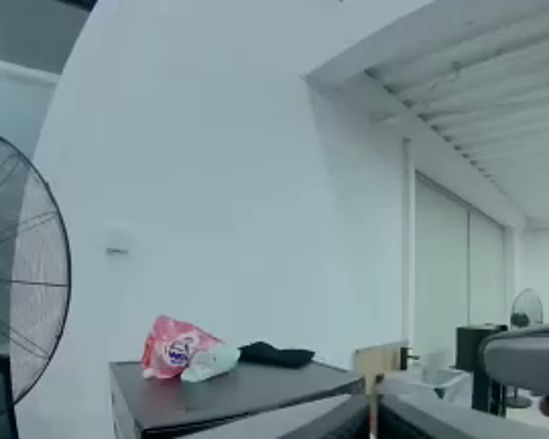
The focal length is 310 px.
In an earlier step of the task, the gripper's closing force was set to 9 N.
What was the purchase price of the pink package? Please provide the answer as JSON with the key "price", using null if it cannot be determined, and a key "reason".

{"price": null, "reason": "The purchase price cannot be determined from the photo."}

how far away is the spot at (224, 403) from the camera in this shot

0.61 m.

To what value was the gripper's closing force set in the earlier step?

9 N

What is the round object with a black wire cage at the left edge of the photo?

It is a large fan with a wire guard.

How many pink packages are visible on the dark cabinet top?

One pink package.

